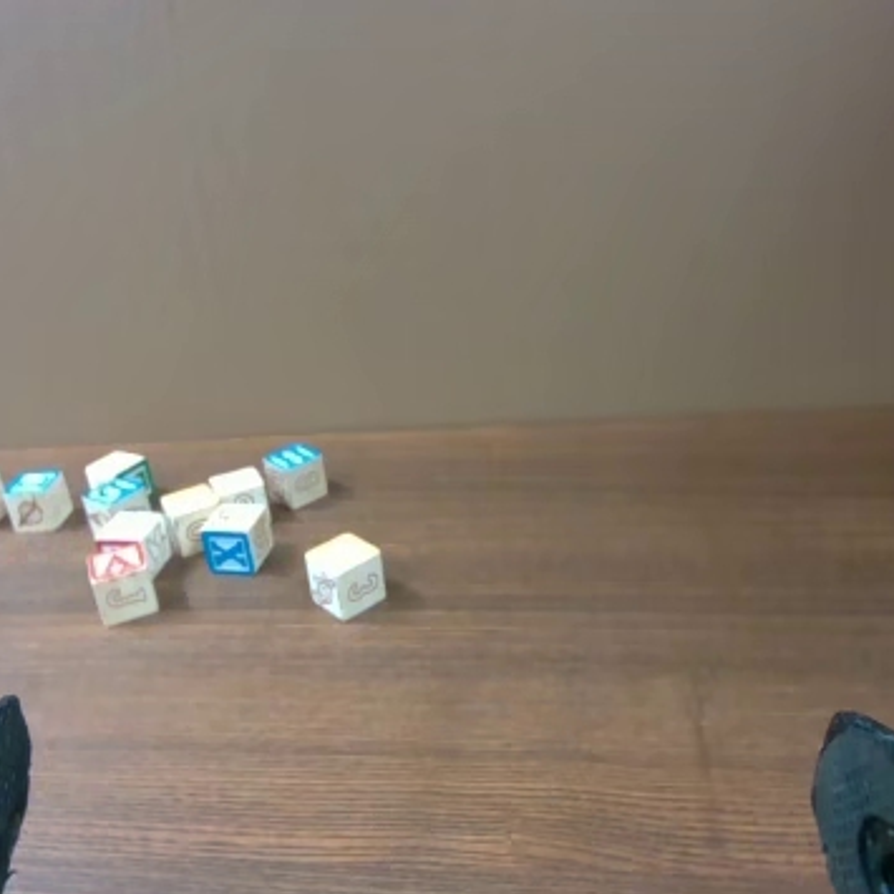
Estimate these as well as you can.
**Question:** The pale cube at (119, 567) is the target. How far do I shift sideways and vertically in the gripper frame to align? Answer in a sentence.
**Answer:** In the gripper's frame, pointing the fingers straight at the pale cube at (119, 567) calls for a shift of 163 millimeters left and 165 millimeters down.

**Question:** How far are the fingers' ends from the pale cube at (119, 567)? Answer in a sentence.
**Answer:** Distance from the claw tips to the pale cube at (119, 567) is estimated at 375 millimeters.

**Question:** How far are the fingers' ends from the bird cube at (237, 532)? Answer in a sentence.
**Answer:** Distance from the claw tips to the bird cube at (237, 532) is estimated at 378 millimeters.

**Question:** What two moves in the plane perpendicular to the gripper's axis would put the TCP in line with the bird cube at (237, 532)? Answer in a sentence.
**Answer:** The alignment correction needed for the bird cube at (237, 532) in the gripper frame is 106 millimeters left and 161 millimeters down.

